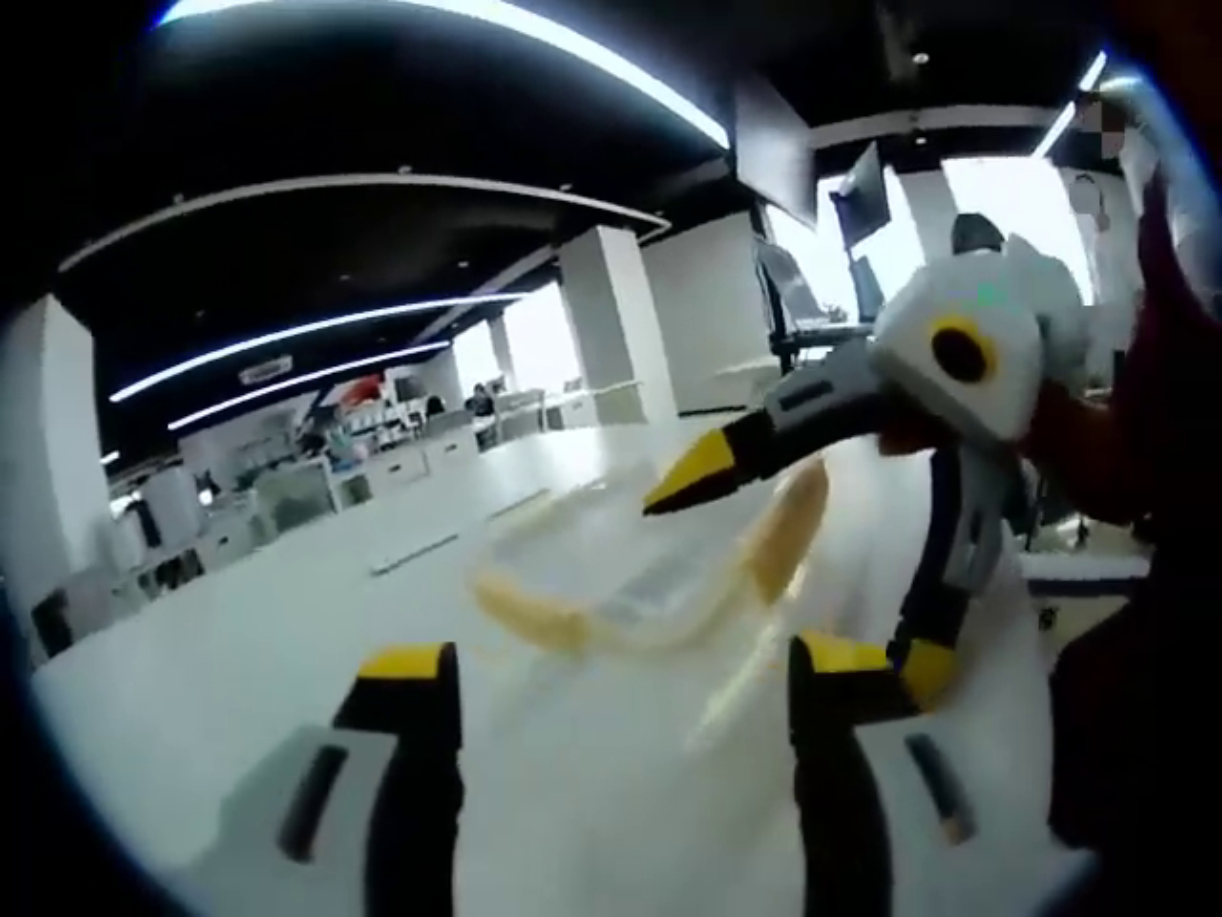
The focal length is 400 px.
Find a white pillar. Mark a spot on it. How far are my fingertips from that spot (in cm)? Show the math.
Where the fingertips would meet: at (610, 610), depth ≈ 12.4 cm
White pillar: at (608, 297), depth ≈ 448.2 cm
Ahead = object depth - fingertip depth = 448.2 - 12.4 = 435.8 cm
Right of the fingertips ≈ -11.7 cm
Down from the fingertips ≈ -192.1 cm
Distance = √(ahead² + right² + down²) = √(435.8² + (-11.7)² + (-192.1)²) = 476.4 cm
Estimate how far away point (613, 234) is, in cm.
444.8
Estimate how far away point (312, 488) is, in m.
1.660
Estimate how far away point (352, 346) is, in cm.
535.3
